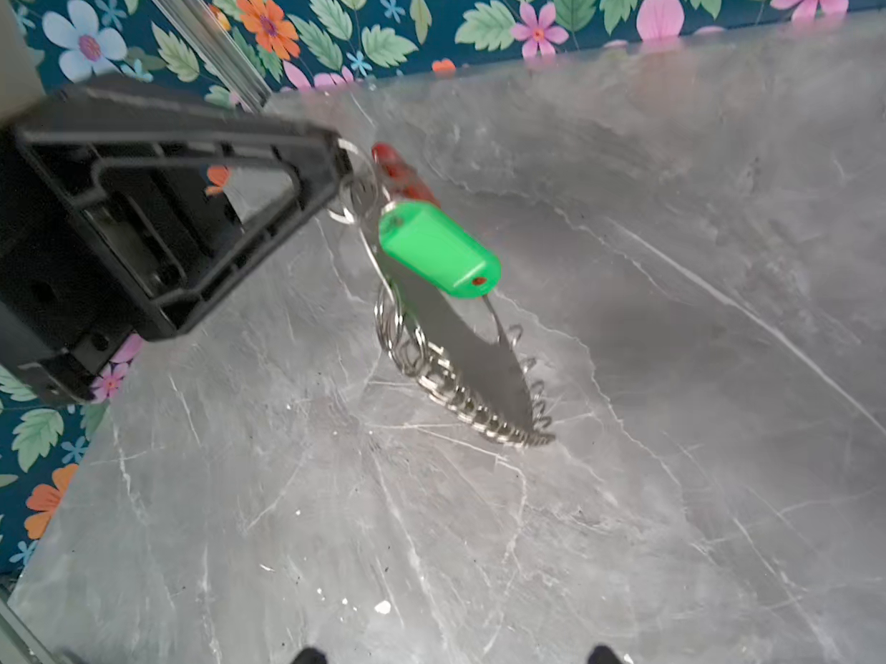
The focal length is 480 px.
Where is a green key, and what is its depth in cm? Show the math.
Location: (425, 241)
Edges: (385, 212), (495, 285)
Size in pixels = √((495 - 385)² + (285 - 212)²) = 132 px
True size ≈ 4.0 cm
Depth = focal length · true size / size in pixels = 480 · 4.0 / 132 = 14.5 cm
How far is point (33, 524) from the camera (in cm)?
63.9
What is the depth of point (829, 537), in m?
0.272
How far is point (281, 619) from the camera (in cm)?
40.2
